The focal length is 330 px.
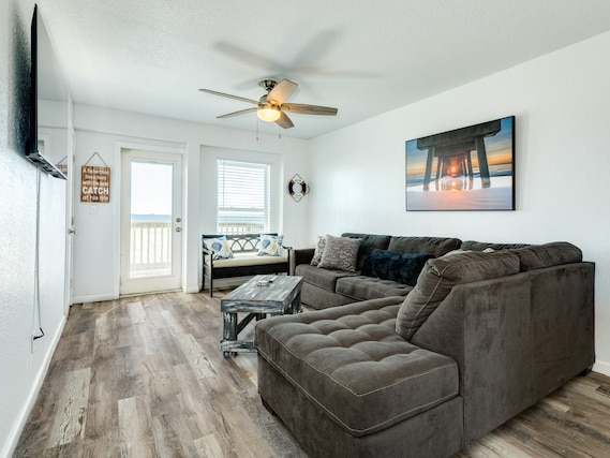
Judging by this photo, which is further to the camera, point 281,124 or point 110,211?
point 110,211

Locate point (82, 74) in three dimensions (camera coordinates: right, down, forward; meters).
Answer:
(-2.12, -1.47, 3.26)

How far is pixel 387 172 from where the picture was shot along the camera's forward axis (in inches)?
164

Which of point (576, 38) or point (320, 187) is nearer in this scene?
point (576, 38)

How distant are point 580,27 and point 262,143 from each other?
405 cm

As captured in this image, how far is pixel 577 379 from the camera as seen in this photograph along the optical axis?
2.24m

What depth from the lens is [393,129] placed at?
4.06 meters

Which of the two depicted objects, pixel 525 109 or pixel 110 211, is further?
pixel 110 211

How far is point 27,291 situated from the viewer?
1.92m

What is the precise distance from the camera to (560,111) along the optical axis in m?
2.53

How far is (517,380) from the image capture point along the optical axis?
1670mm

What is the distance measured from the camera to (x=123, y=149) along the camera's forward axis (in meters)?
4.51

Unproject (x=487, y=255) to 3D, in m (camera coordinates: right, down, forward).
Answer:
(0.95, 0.14, 1.71)

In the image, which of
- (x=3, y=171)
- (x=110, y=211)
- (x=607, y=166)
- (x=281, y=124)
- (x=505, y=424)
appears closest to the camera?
(x=3, y=171)

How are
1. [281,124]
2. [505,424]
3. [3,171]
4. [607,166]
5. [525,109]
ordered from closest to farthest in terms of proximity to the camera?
[3,171] → [505,424] → [607,166] → [525,109] → [281,124]

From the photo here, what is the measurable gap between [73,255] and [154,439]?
3303 millimetres

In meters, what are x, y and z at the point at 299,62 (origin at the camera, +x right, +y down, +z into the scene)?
(-0.04, -1.43, 2.87)

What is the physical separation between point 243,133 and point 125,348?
3.45m

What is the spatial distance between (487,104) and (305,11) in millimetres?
1926

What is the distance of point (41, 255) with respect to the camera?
2.28 meters

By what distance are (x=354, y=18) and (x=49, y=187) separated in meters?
2.52

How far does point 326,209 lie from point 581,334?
3.67 m

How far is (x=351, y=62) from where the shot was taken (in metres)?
2.85
